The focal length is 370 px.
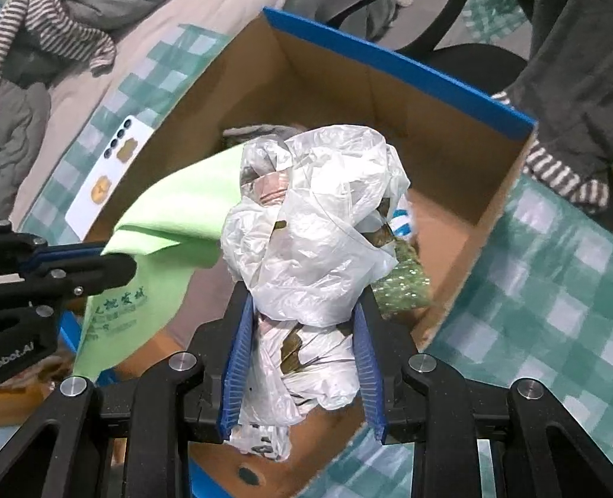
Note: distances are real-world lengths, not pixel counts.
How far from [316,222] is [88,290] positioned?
0.375 ft

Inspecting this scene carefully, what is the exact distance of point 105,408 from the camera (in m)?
0.070

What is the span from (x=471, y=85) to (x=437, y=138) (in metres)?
0.370

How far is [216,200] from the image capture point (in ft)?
0.568

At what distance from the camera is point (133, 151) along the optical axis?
0.383m

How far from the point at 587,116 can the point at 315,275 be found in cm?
55.2

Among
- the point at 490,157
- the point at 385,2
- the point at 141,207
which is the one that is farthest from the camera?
the point at 385,2

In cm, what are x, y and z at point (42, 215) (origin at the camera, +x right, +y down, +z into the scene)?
(-36.0, -3.4, 40.4)

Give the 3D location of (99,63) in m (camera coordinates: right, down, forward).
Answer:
(-0.583, -0.499, 0.805)

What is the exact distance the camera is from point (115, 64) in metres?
0.809

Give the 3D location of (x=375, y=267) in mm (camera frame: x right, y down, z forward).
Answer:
(22, 6, 114)

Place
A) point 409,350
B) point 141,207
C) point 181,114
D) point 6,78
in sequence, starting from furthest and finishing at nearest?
1. point 6,78
2. point 181,114
3. point 141,207
4. point 409,350

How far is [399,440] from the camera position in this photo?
7.3 centimetres

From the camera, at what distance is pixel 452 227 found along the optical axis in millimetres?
283

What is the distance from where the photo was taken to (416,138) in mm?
289

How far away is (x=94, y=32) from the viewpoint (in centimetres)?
77.4

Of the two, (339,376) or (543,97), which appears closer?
(339,376)

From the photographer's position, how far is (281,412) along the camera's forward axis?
114 millimetres

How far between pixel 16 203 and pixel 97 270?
1.007 metres

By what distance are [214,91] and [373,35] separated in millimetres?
1085

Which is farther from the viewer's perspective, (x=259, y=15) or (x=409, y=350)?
(x=259, y=15)

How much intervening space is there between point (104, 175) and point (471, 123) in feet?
1.300

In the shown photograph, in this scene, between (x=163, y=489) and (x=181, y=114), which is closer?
(x=163, y=489)
